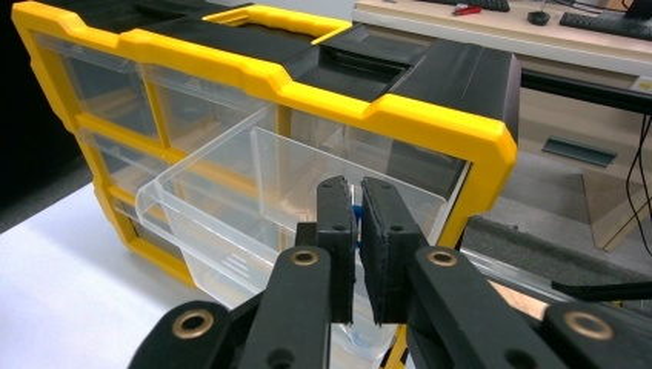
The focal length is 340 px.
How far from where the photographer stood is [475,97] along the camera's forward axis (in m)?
0.181

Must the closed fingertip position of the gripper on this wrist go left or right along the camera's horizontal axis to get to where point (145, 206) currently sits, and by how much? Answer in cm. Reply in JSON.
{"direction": "left", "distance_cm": 8.5}

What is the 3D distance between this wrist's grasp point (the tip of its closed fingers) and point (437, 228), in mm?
60

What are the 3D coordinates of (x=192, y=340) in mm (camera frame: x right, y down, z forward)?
(-21, 25, 53)

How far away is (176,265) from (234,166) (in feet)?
0.972

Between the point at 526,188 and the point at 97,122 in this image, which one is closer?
the point at 97,122

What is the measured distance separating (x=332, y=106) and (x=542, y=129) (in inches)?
51.75

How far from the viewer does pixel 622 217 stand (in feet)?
4.190

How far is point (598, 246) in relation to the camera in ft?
4.427

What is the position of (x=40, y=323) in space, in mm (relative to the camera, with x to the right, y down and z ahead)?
(-330, 162, 385)

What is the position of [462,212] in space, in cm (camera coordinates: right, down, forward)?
(7.4, 1.5, 18.0)

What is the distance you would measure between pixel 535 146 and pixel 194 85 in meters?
1.365

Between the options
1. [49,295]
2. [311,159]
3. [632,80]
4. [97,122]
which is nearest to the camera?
[311,159]

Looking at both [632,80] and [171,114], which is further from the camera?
[632,80]

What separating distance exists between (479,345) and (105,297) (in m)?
0.485

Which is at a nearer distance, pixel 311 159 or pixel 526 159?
pixel 311 159

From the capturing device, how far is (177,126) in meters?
0.278

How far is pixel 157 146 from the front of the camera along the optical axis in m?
0.301

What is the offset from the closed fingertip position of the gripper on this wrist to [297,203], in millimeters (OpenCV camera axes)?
(-26, 6, 99)

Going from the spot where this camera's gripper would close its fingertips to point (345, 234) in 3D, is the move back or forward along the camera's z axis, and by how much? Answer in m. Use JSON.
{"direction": "back", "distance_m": 0.033}

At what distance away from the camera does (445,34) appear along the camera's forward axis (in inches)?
44.97

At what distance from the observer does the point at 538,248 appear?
4.373ft

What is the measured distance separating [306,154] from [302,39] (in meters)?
0.164

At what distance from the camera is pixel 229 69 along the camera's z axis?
205 millimetres

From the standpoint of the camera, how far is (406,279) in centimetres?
7.9

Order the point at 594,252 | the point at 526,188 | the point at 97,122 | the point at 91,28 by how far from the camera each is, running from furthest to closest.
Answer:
1. the point at 526,188
2. the point at 594,252
3. the point at 97,122
4. the point at 91,28

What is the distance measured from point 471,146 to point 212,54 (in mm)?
163
